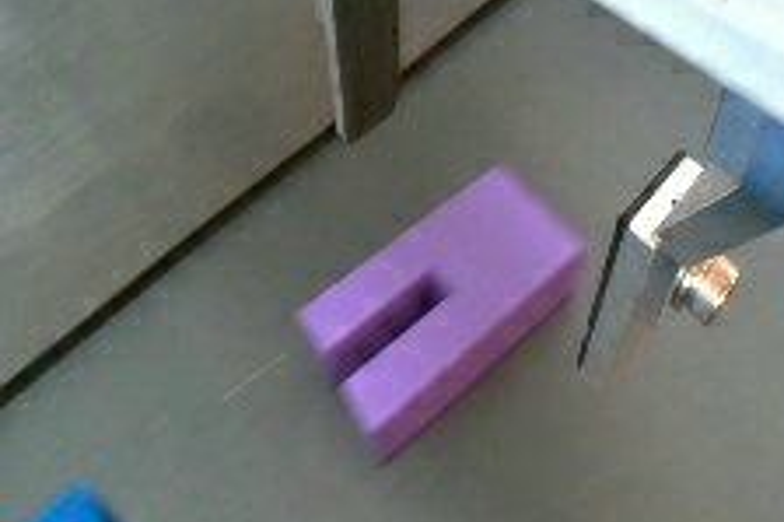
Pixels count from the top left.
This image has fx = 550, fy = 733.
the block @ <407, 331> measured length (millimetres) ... 103
